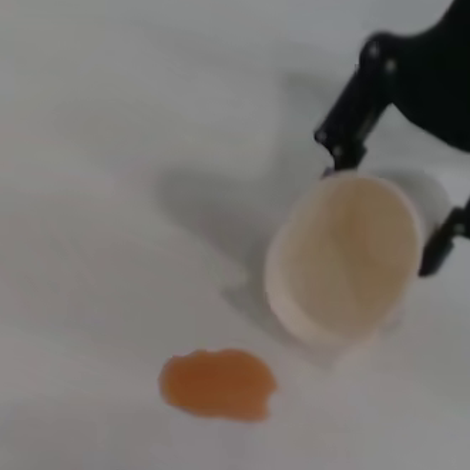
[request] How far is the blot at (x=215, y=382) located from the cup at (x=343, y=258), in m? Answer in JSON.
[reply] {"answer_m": 0.084}
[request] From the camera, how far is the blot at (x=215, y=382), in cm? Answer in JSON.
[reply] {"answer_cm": 34.9}
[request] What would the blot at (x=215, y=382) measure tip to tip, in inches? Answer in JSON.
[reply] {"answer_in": 1.9}
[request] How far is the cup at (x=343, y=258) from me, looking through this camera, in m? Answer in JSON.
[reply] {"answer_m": 0.388}
